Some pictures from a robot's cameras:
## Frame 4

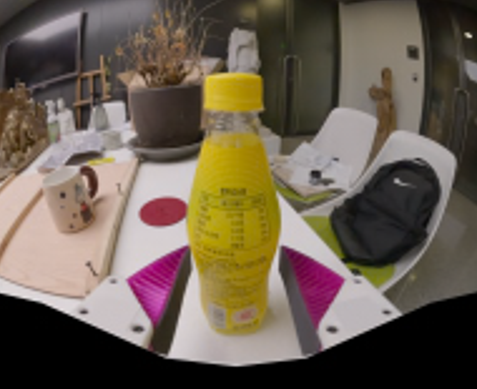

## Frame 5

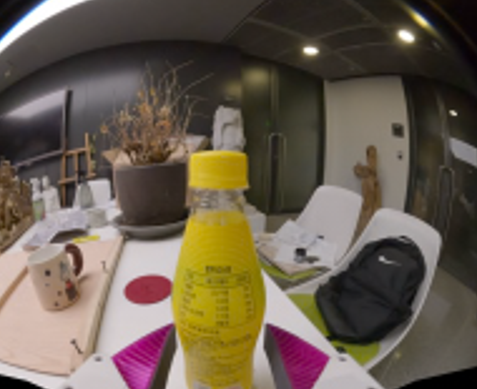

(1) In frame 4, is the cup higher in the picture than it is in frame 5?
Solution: yes
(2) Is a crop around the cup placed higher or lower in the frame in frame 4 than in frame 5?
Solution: higher
